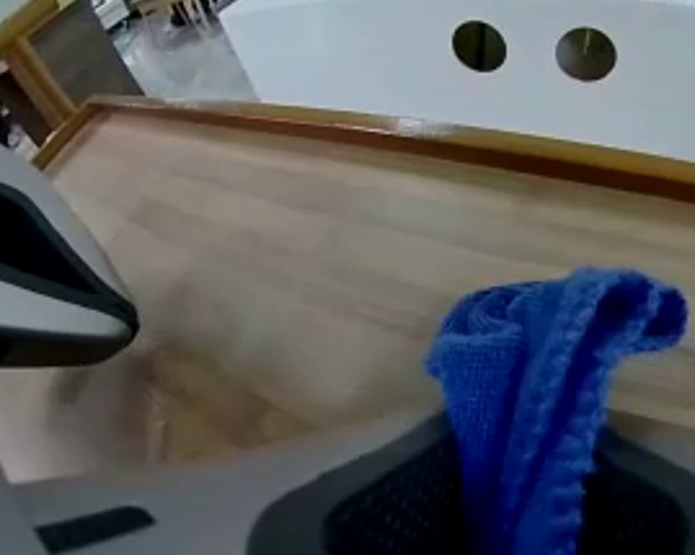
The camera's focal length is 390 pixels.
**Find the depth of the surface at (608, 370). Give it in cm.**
6.7 centimetres

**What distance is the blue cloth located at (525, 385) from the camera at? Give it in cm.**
7.8 centimetres

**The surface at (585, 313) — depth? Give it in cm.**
7.1 centimetres

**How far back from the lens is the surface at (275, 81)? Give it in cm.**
101.0 centimetres

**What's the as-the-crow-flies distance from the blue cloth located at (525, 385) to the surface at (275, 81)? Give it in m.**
1.098 metres

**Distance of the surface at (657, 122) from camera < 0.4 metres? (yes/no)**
no

